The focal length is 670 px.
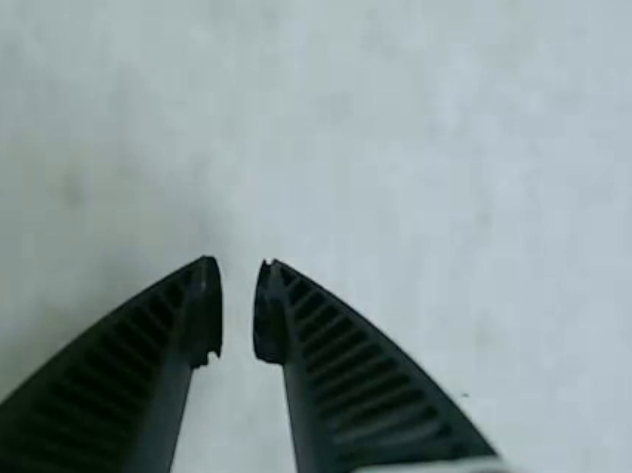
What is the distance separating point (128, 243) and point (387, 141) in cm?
6.8

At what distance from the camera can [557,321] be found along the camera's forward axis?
0.607 ft

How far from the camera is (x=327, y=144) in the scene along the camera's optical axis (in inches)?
6.44

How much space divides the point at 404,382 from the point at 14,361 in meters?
0.088

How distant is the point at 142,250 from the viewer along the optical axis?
15.1 centimetres

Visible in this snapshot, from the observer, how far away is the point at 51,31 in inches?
5.72

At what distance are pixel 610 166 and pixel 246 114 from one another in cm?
10.1

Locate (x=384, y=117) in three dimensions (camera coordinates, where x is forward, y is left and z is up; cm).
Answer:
(16.7, -1.7, 3.0)

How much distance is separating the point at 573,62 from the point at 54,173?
0.135 m

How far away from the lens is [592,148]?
184 millimetres

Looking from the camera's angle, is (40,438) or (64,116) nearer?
(40,438)

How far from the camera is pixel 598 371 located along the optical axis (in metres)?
0.189

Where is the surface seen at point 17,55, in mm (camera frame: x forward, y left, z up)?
(143, 66, 40)

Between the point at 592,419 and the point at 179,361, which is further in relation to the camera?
the point at 592,419

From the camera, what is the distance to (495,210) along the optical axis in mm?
178

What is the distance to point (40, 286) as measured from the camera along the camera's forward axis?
144 mm

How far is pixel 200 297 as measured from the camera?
0.116 metres

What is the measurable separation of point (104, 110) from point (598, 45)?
130mm

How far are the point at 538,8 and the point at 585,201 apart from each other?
0.053 meters

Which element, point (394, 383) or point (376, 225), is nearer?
point (394, 383)

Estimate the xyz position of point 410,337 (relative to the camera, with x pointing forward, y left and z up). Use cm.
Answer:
(17.2, -2.4, -2.6)
